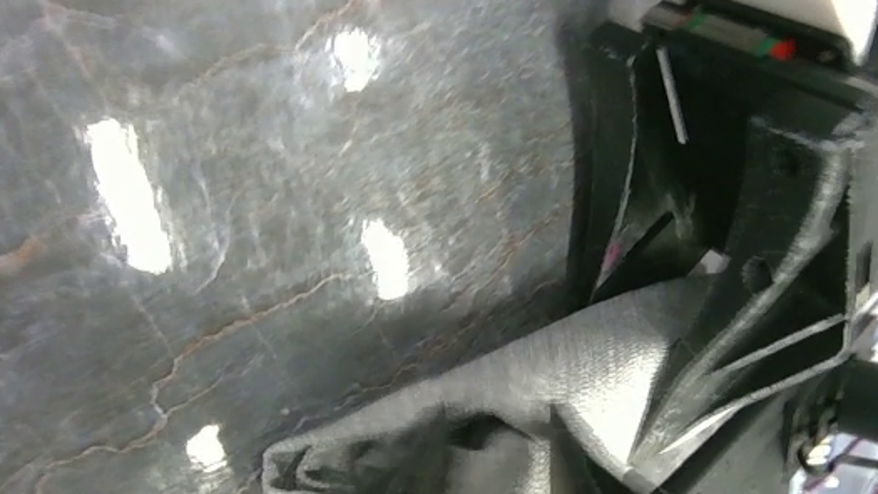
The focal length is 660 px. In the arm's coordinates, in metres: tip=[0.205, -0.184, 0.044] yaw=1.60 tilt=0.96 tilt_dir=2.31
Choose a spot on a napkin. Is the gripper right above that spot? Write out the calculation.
Napkin: pixel (512, 385)
Going straight down, the gripper lands at: (386, 373)
Offset right in the picture ~ 0.027 m
Offset up in the picture ~ -0.006 m
Picture right, in the arm's axes = (cos(yaw), sin(yaw)) = (cos(1.60), sin(1.60)) = (-0.029, 1.000)
Picture up, in the arm's axes = (-sin(yaw), cos(yaw)) = (-1.000, -0.029)
Move = offset right * picture right + offset up * picture up = 0.027 * (-0.029, 1.000) + (-0.006) * (-1.000, -0.029) = (0.005, 0.027) m
New position = tip + move = (0.205, -0.184) + (0.005, 0.027) = (0.210, -0.157) m
Length of the move = sqrt(0.005**2 + 0.027**2) = 0.027 m
Lined up (within 0.02 m)? 0.027 >= 0.02, so no
